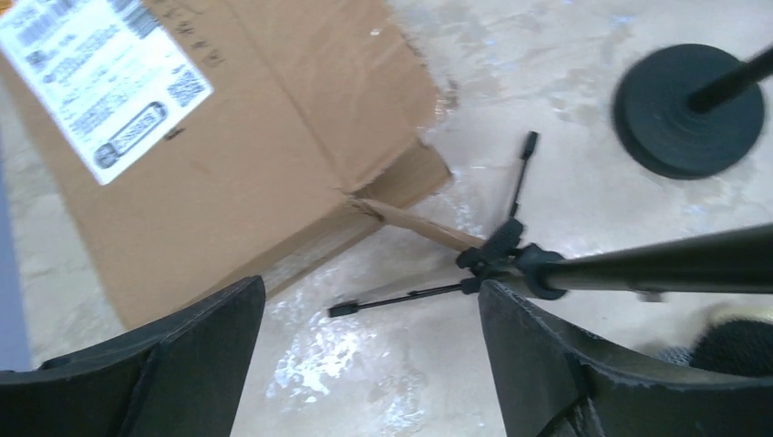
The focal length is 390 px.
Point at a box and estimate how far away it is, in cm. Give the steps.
Location: (223, 116)
Opposite edges: (60, 188), (396, 26)
Apparent size = sqrt((396 - 60)^2 + (188 - 26)^2) = 373 px
True size: about 19.2 cm
Depth = focal length * true size / apparent size = 390 * 19.2 / 373 = 20.1 cm
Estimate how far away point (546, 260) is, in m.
0.150
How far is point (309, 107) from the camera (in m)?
0.193
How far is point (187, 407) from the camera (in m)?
0.090
